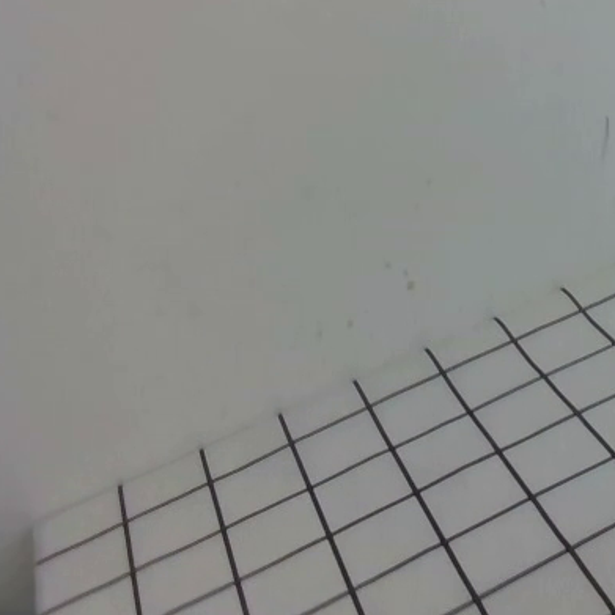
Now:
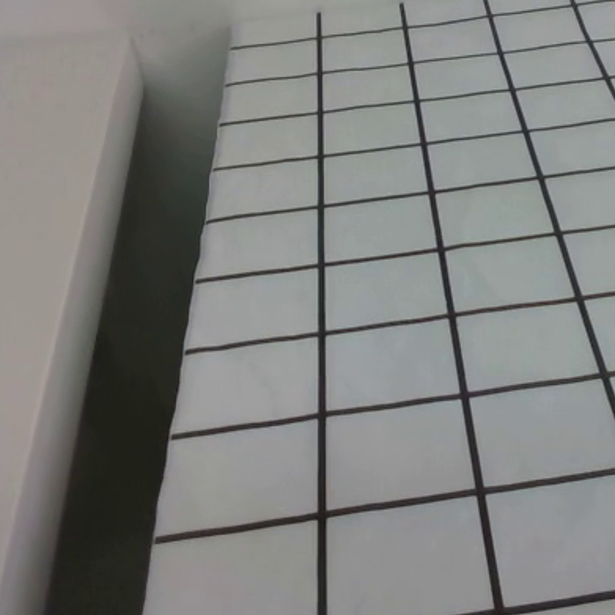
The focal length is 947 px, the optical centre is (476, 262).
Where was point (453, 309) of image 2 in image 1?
out of view
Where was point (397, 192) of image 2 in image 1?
out of view
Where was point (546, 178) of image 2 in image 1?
out of view
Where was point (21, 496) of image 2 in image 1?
out of view
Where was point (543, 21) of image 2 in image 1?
[340, 429]
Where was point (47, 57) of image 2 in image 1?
out of view
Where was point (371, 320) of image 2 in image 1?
out of view
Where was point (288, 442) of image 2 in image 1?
out of view
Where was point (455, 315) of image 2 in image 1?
out of view
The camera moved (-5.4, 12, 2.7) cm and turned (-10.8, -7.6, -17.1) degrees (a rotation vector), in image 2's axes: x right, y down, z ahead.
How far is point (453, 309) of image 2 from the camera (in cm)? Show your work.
Match in image 1: out of view, so can't triangulate
Depth ≈ 38.4 cm
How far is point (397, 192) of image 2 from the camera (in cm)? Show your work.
Match in image 1: out of view, so can't triangulate
Depth ≈ 44.7 cm
